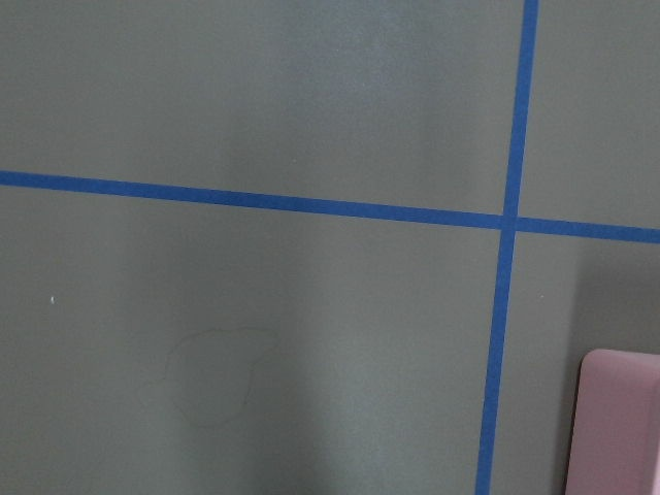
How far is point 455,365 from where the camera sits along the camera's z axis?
1.086 feet

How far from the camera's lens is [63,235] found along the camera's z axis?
0.335 m

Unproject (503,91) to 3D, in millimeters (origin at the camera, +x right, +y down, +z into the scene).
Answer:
(118, -106, 326)

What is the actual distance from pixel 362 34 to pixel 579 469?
0.329 meters

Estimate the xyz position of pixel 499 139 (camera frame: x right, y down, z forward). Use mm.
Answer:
(115, -73, 327)

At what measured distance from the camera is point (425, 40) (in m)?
0.327

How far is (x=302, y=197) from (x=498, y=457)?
227mm

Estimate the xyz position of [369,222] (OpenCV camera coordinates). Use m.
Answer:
(0.027, -0.016, 0.330)

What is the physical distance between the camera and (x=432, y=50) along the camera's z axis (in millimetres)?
327

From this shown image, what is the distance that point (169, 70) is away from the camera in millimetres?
331

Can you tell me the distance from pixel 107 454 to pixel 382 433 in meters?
0.195

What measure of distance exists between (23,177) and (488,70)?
0.332 meters

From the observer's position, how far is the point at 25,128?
33.4 cm

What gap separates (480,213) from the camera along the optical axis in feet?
1.076

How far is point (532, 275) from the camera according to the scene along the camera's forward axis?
32.9 centimetres

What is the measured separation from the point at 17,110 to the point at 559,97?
1.236 feet

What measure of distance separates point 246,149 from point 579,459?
309 millimetres

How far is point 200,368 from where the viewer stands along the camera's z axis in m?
0.335
